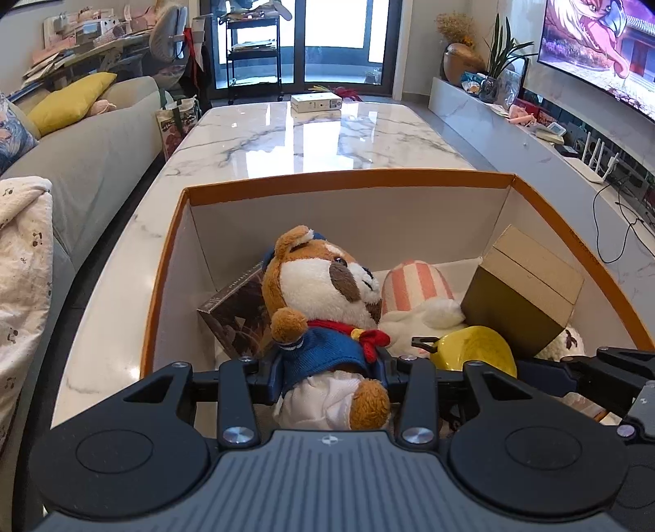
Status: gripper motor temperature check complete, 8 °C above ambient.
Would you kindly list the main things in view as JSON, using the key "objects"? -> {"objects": ["stuffed animal in blue clothing", "large open box", "small brown box", "yellow rounded object", "marble-patterned table", "sofa", "cushions", "television", "potted plant", "black shelf cart", "black gripper"]}
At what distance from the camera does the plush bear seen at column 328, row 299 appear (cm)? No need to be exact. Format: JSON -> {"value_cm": 13}
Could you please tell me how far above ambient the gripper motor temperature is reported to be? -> The gripper motor is reported to be 8 °C above ambient.
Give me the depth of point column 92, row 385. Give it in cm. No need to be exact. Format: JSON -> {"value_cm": 20}
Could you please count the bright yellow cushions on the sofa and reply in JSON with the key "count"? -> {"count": 1}
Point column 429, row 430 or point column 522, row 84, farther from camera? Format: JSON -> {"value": "point column 522, row 84"}
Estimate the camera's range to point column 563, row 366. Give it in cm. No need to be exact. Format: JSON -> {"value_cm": 12}
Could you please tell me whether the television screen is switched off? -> No, the television screen is showing a picture.
